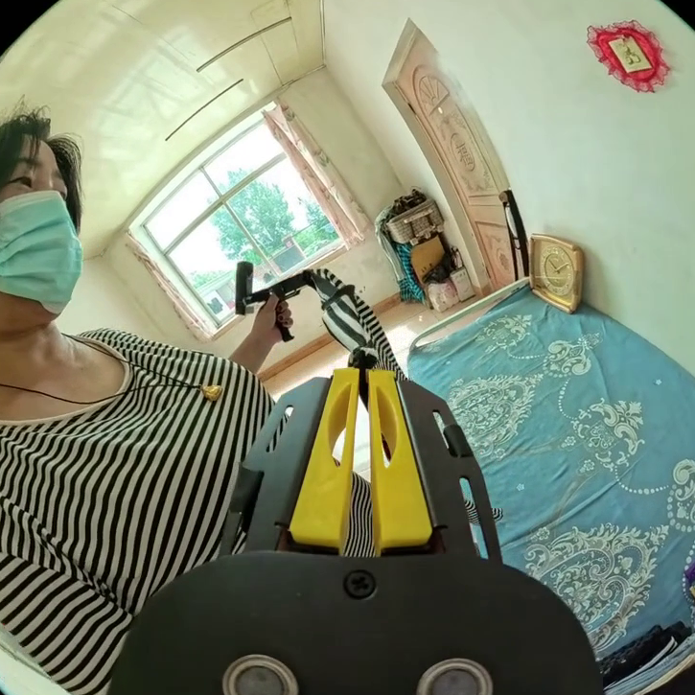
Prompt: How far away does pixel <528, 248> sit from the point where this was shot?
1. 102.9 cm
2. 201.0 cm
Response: 1

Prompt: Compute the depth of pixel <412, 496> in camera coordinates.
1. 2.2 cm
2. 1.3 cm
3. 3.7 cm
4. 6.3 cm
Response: 4

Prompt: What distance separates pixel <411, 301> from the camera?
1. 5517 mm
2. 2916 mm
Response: 2

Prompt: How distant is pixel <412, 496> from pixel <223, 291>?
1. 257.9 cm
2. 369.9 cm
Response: 2

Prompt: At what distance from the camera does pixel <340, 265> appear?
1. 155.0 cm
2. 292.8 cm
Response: 2

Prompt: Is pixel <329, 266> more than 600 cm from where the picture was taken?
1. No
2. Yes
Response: 1

